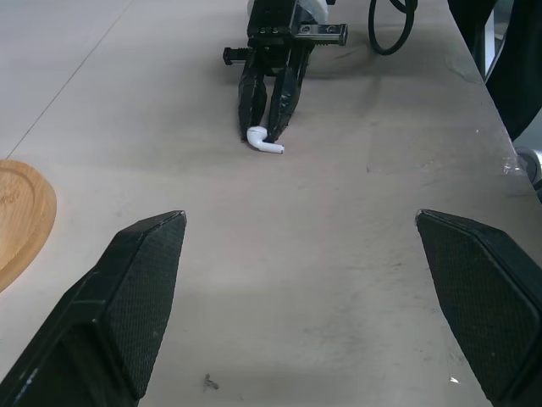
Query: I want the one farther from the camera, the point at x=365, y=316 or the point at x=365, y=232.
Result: point at x=365, y=232
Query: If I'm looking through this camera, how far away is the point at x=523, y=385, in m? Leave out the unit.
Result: 0.062
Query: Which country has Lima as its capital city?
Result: Peru
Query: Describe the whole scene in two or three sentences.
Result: A pale, slightly scuffed tabletop is seen from between two black gripper fingers. At the far side, another black gripper holds a small white object, with a black cable close by. Part of a round wooden item shows at the left edge.
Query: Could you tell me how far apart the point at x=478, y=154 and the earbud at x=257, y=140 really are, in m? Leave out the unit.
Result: 0.160
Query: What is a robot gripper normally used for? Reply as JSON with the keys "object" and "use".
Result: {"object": "robot gripper", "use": "grasping and holding objects"}
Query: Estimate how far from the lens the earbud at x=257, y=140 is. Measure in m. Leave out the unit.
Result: 0.255
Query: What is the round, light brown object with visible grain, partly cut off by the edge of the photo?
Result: A round wooden board
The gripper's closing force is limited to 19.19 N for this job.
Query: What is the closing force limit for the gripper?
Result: 19.19 N
